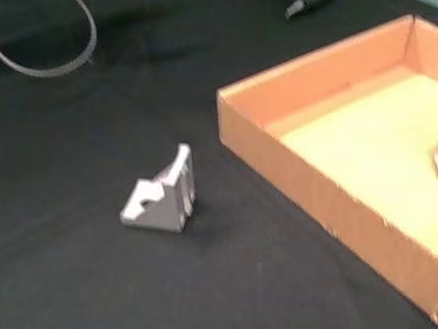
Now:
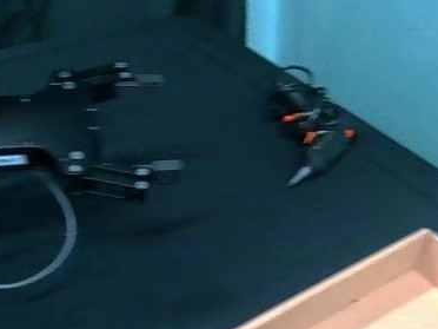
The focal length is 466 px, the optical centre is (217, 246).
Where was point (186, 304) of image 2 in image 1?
[200, 98]
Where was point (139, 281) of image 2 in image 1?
[156, 86]
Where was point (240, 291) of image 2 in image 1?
hidden
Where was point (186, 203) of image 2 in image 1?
[193, 36]
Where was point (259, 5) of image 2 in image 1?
out of view
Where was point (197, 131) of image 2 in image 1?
out of view
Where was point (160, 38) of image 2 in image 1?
out of view
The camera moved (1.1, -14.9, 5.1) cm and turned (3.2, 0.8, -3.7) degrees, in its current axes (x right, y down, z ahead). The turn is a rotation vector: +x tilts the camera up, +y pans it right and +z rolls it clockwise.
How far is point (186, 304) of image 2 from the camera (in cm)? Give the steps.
Match in image 1: (200, 98)
Lens distortion: small
Without the rotation = (200, 98) rotated by (-3.2, -0.8, 3.7) degrees = (202, 125)
Disparity in y = 125 - 304 = -179 px
Pixels from centre = 125 - 246 = -121 px
Depth = (focal length * move down - pixels from centre * move ahead) / disparity = (466 * (-14.9) - (-121) * 5.1) / (-179) = (-6943.4 - (-617.1)) / (-179) = -6326.3 / (-179) = 35.3 cm
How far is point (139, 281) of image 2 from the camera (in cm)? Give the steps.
Match in image 1: (156, 86)
Lens distortion: small
Without the rotation = (156, 86) rotated by (-3.2, -0.8, 3.7) degrees = (160, 111)
Disparity in y = 111 - 281 = -170 px
Pixels from centre = 111 - 246 = -135 px
Depth = (focal length * move down - pixels from centre * move ahead) / disparity = (466 * (-14.9) - (-135) * 5.1) / (-170) = (-6943.4 - (-688.5)) / (-170) = -6254.9 / (-170) = 36.8 cm
